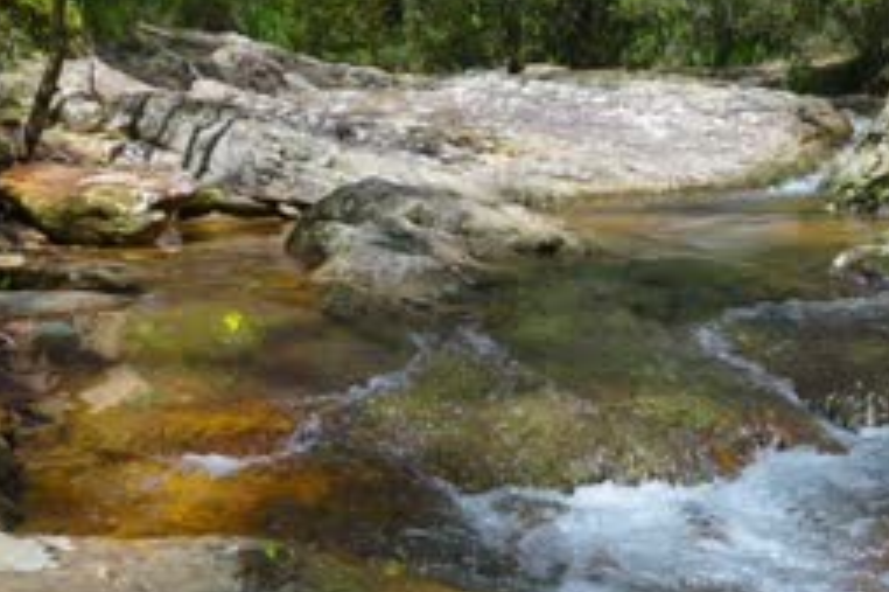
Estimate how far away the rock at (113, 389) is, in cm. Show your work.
Edges: (81, 404), (142, 375)
Actual size: about 25.4 cm
Apparent size = sqrt((142 - 81)^2 + (404 - 375)^2) = 68 px
Focal length: about 1230 px
Depth = focal length * actual size / apparent size = 1230 * 25.4 / 68 = 459.4 cm
